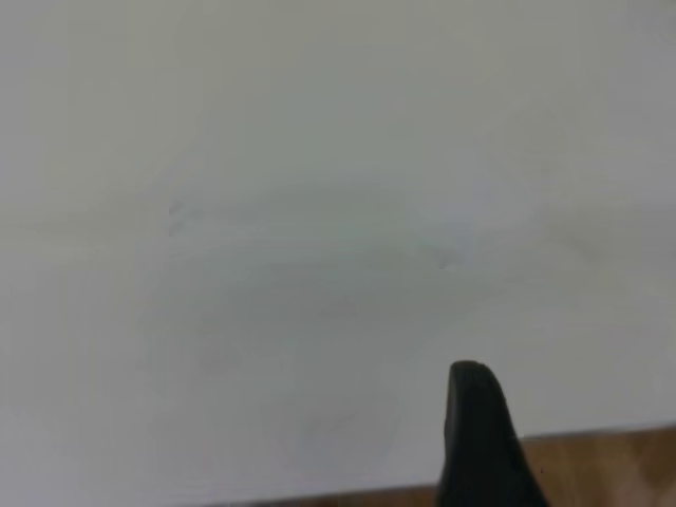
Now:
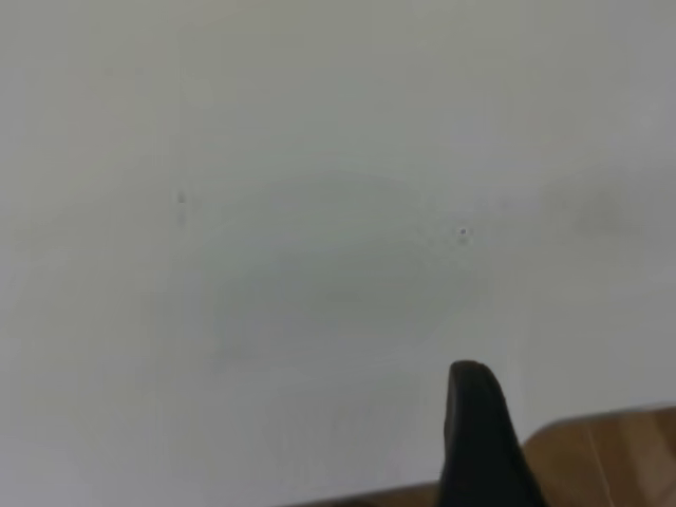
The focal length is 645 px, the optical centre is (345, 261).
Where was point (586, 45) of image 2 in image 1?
[575, 81]
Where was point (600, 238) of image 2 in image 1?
[575, 266]
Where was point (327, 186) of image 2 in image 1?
[318, 198]
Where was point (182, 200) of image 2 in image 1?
[175, 201]
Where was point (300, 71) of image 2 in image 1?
[299, 84]
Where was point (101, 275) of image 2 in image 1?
[91, 269]
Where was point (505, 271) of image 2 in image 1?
[483, 292]
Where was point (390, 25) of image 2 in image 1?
[389, 47]
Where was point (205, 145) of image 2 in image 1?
[202, 149]
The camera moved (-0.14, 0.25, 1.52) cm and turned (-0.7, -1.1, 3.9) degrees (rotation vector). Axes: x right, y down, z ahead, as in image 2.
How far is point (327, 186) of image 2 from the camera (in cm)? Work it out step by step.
Same point in image 1: (318, 198)
Lens distortion: small
Corrected for the turn = (318, 198) rotated by (0.7, 1.1, -3.9) degrees = (326, 192)
Shift in y = 192 - 186 = 6 px, too small to triangulate
Depth ~ 48.5 cm
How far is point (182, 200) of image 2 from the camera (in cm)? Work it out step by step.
Same point in image 1: (175, 201)
Lens distortion: small
Corrected for the turn = (175, 201) rotated by (0.7, 1.1, -3.9) degrees = (184, 205)
Shift in y = 205 - 200 = 5 px, too small to triangulate
Depth ~ 48.5 cm
